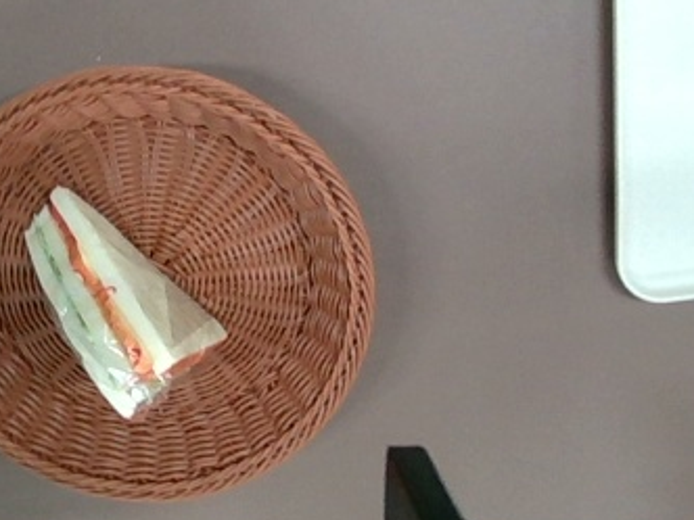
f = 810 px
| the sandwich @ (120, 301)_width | 7.2 centimeters. |
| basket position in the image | (270, 368) |
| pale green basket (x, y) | Pale green basket not found. |
